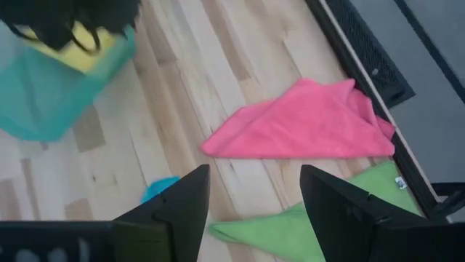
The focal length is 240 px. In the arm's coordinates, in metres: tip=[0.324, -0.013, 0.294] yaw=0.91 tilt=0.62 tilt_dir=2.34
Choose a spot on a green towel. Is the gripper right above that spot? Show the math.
Green towel: pixel (280, 233)
Spot straight below the gripper: (220, 188)
Gap right in the image ≈ 0.098 m
Gap up in the image ≈ -0.072 m
Image right, in the arm's axes = (cos(yaw), sin(yaw)) = (cos(0.91), sin(0.91)) = (0.614, 0.790)
Image up, in the arm's axes = (-sin(yaw), cos(yaw)) = (-0.790, 0.614)
Move = gap right · image right + gap up · image up = 0.098 · (0.614, 0.790) + (-0.072) · (-0.790, 0.614) = (0.117, 0.033) m
New position = tip + move = (0.324, -0.013) + (0.117, 0.033) = (0.441, 0.020) m
Distance to move = √(0.117² + 0.033²) = 0.122 m
Lined up (within 0.02 m)? 0.122 ≥ 0.02, so no
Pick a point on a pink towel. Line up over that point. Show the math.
Pink towel: pixel (318, 123)
Spot straight below the gripper: (220, 188)
Gap right in the image ≈ 0.185 m
Gap up in the image ≈ 0.121 m
Image right, in the arm's axes = (cos(yaw), sin(yaw)) = (cos(0.91), sin(0.91)) = (0.614, 0.790)
Image up, in the arm's axes = (-sin(yaw), cos(yaw)) = (-0.790, 0.614)
Move = gap right · image right + gap up · image up = 0.185 · (0.614, 0.790) + 0.121 · (-0.790, 0.614) = (0.018, 0.220) m
New position = tip + move = (0.324, -0.013) + (0.018, 0.220) = (0.342, 0.207) m
Distance to move = √(0.018² + 0.220²) = 0.221 m
Lined up to begin with (within 0.02 m)? 0.221 ≥ 0.02, so no
